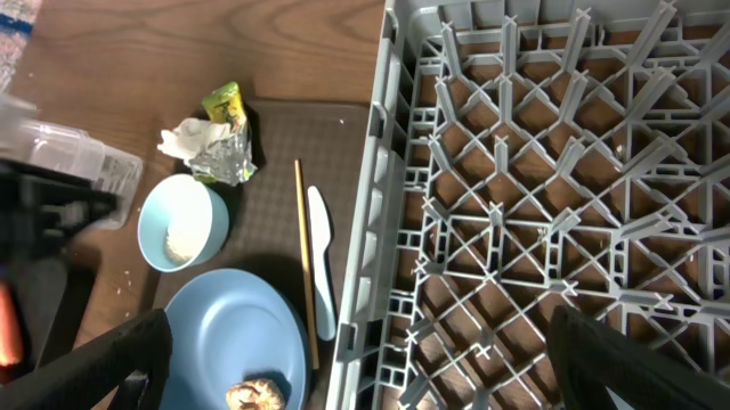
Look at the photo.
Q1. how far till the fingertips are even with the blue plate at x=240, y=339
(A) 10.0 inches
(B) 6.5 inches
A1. (A)

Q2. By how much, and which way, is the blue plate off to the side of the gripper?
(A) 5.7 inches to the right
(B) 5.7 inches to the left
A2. (B)

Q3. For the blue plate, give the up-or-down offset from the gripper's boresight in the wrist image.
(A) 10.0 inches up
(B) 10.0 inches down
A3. (B)

